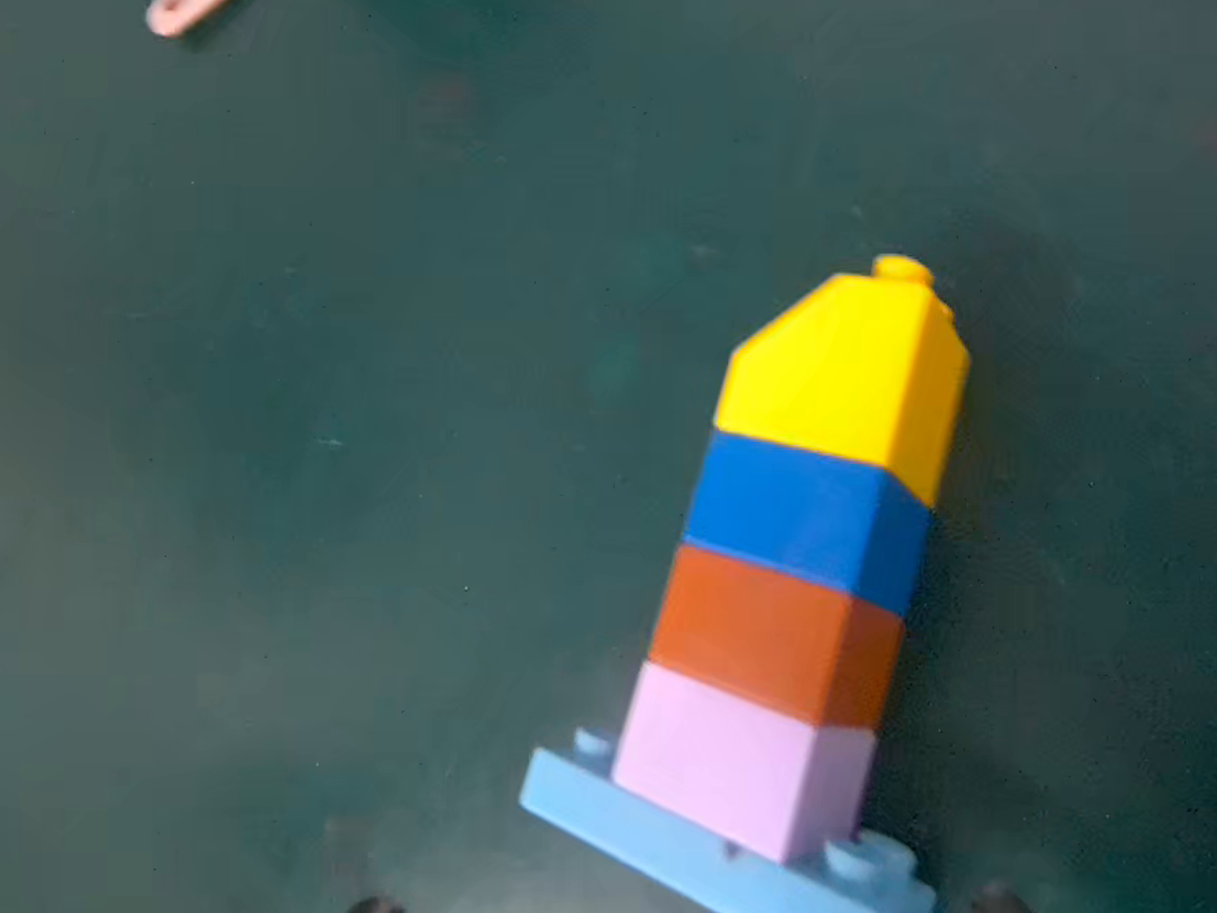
Depth reading at the pink brick at (x=755, y=773)?
A: 19.8cm B: 14.1cm
B: 14.1cm
The pink brick at (x=755, y=773) — how long is it?
A: 2.4cm B: 3.9cm
B: 3.9cm
If I'm looking through this camera, how far away is the yellow brick at (x=848, y=381)?
A: 15.2cm B: 78.1cm C: 45.2cm D: 26.2cm
A: 15.2cm
